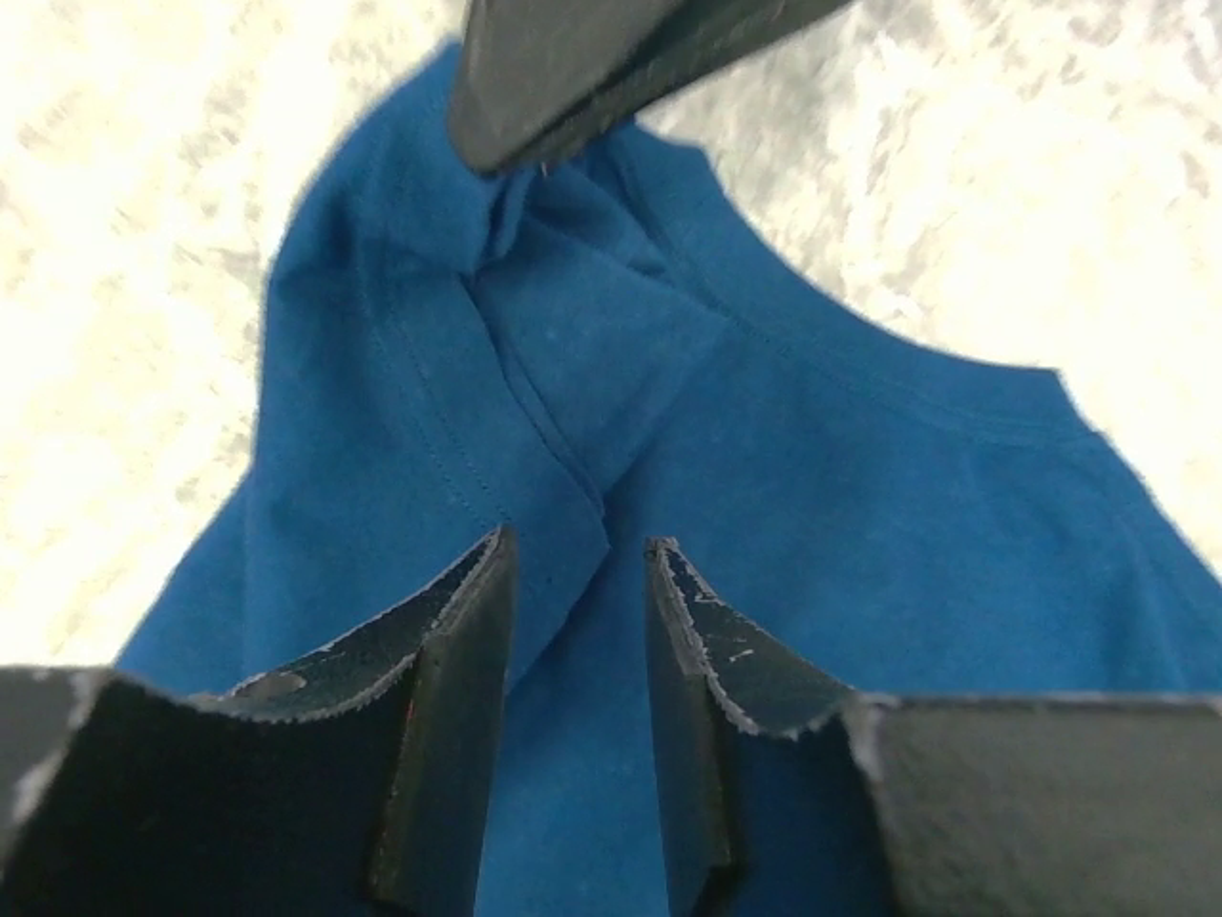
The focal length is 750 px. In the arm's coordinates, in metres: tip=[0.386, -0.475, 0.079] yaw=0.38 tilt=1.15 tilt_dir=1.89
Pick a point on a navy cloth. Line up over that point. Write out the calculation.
Navy cloth: pixel (569, 352)
Spot straight below the gripper: (560, 576)
Gap right in the image ≈ -0.001 m
Gap up in the image ≈ 0.061 m
Image right, in the arm's axes = (cos(yaw), sin(yaw)) = (cos(0.38), sin(0.38)) = (0.929, 0.371)
Image up, in the arm's axes = (-sin(yaw), cos(yaw)) = (-0.371, 0.929)
Move = gap right × image right + gap up × image up = -0.001 × (0.929, 0.371) + 0.061 × (-0.371, 0.929) = (-0.024, 0.056) m
Goal = tip + move = (0.386, -0.475) + (-0.024, 0.056) = (0.362, -0.419) m
Distance to move = √((-0.024)² + 0.056²) = 0.061 m
Lined up before moving (within 0.02 m)? 0.061 ≥ 0.02, so no
